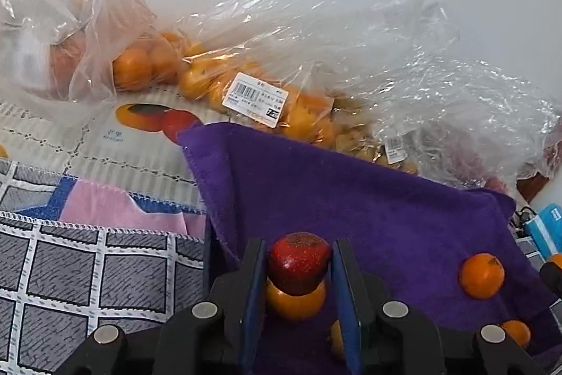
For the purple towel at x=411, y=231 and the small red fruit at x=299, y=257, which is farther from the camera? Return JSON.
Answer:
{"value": "purple towel"}
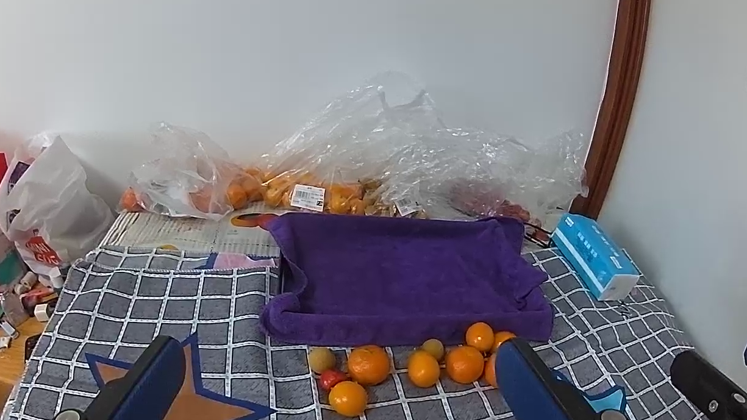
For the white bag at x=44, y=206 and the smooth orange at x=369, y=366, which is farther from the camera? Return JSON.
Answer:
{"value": "white bag"}
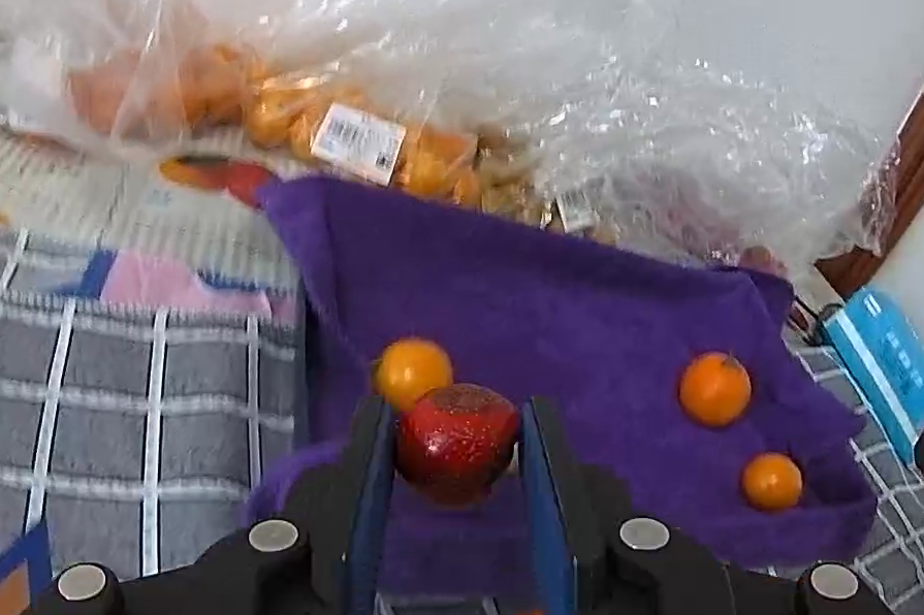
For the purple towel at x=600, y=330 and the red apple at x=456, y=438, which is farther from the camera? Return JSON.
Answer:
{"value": "purple towel"}
